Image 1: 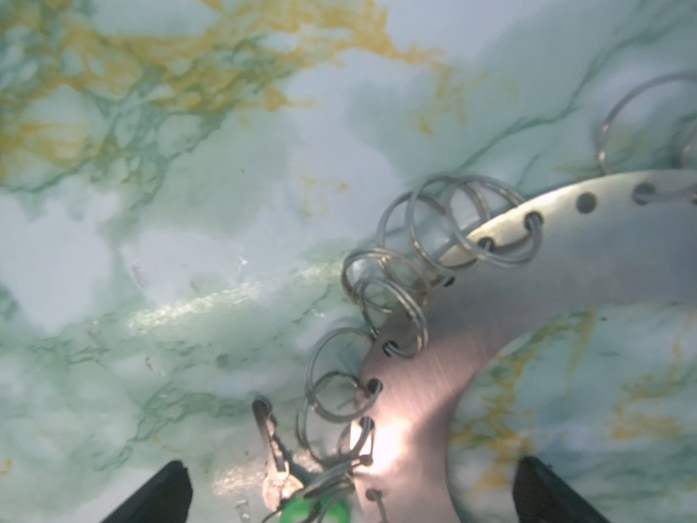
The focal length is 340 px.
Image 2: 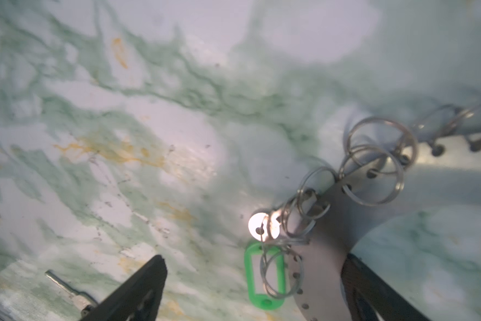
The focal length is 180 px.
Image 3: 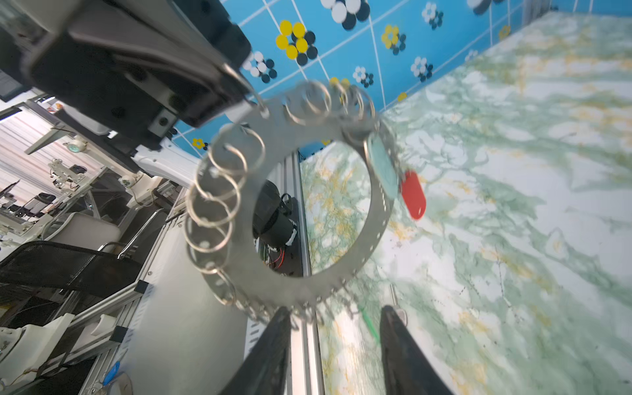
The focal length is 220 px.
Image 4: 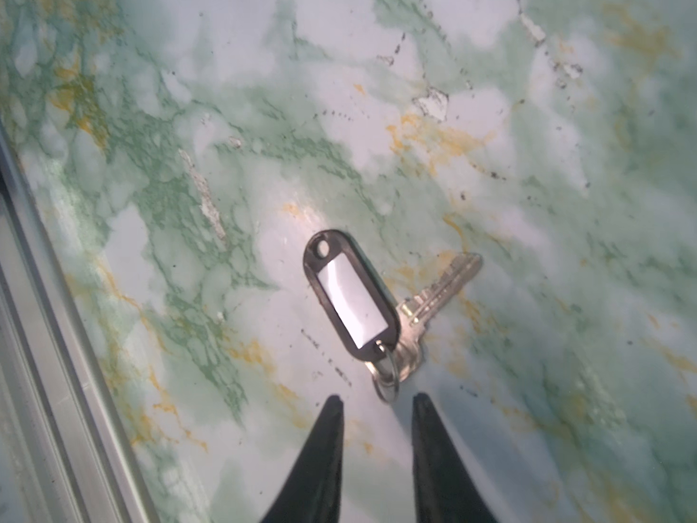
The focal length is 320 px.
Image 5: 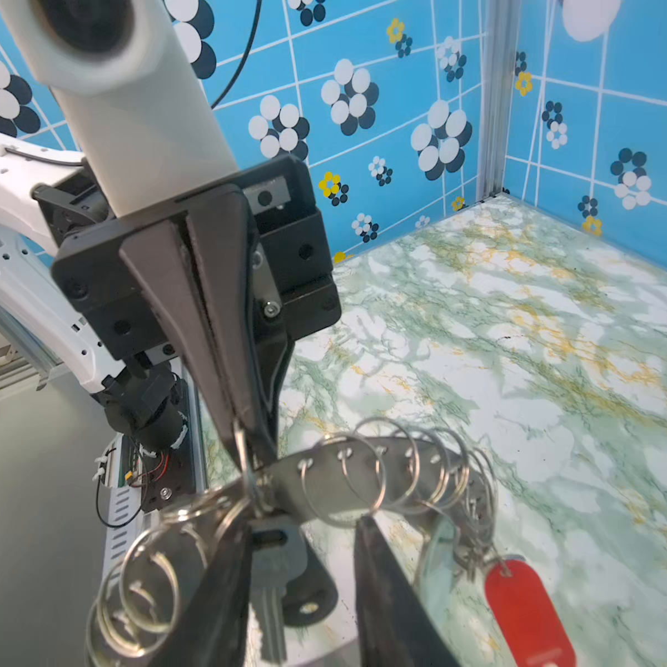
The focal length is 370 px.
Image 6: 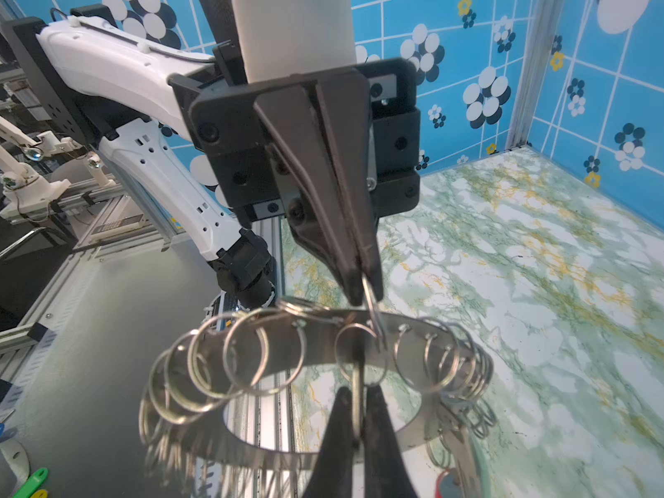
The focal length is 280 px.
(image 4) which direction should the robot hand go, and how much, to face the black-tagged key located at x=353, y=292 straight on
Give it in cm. 0.7 cm to the left / 1.5 cm up
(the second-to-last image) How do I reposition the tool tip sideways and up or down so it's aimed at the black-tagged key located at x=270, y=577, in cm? 0.7 cm to the left / 1.1 cm down
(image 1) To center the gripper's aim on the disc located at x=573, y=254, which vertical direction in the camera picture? up
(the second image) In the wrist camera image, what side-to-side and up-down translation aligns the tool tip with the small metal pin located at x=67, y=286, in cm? 16.2 cm to the left / 7.9 cm down
